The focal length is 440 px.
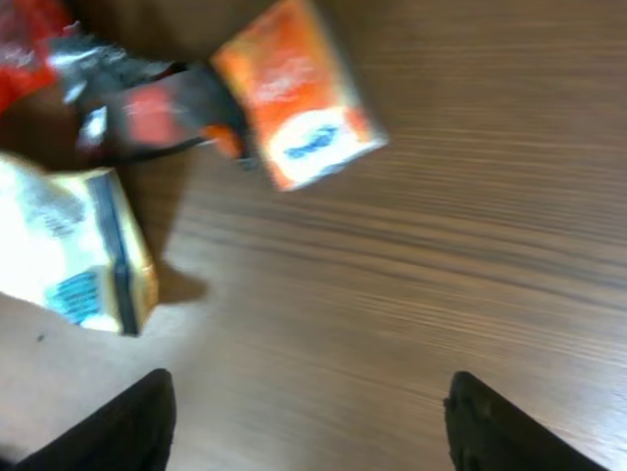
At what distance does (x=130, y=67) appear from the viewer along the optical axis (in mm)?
248

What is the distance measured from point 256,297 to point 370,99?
140mm

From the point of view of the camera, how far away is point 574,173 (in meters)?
0.184

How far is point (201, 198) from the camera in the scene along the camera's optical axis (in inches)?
10.77

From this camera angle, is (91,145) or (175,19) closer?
(175,19)

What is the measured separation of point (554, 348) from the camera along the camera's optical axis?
20.7 centimetres

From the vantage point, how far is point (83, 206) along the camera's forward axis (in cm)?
27.6

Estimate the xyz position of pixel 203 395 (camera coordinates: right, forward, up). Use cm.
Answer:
(-8.2, 32.2, -11.9)

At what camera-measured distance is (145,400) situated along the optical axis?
0.078 metres

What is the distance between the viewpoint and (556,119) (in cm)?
18.2

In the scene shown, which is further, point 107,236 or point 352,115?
point 107,236

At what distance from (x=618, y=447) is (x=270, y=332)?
0.191 m

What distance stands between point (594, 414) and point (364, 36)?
0.211 m

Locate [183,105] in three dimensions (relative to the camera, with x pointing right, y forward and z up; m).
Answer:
(-0.065, 0.216, 0.065)

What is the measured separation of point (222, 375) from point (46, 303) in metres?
0.136

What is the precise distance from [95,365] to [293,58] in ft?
1.046

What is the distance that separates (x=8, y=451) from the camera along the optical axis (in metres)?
0.490

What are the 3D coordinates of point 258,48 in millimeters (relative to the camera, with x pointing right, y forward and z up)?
(-25, 196, 85)

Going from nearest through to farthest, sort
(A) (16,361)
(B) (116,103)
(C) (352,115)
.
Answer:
(C) (352,115) → (B) (116,103) → (A) (16,361)

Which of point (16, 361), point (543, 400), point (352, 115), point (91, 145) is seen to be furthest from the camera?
point (16, 361)

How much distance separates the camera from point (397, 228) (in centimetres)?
22.4

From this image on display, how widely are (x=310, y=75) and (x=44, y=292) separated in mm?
246

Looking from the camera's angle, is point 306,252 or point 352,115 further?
point 306,252
